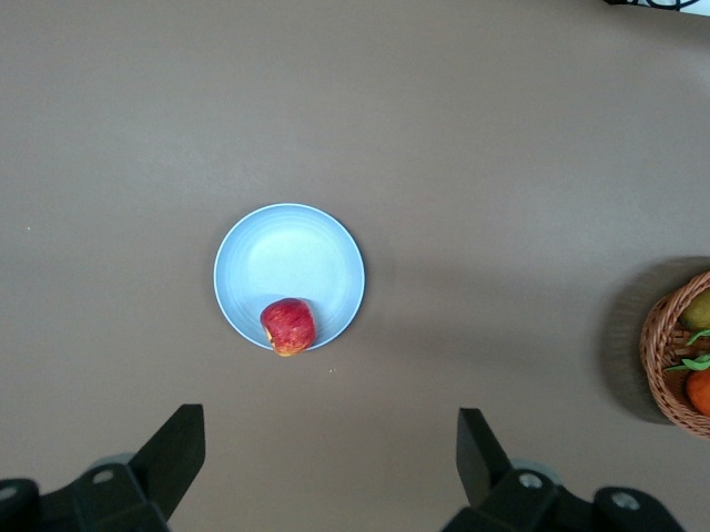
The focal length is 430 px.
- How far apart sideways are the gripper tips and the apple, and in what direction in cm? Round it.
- left: 8 cm
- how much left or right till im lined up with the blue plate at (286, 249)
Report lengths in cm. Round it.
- left: 9 cm
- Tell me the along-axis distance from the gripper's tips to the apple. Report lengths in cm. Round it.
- approx. 37 cm
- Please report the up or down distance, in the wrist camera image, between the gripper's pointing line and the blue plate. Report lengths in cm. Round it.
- up: 5 cm
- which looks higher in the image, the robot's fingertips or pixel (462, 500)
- the robot's fingertips
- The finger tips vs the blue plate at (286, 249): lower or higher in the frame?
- lower
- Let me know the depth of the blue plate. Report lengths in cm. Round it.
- approx. 59 cm
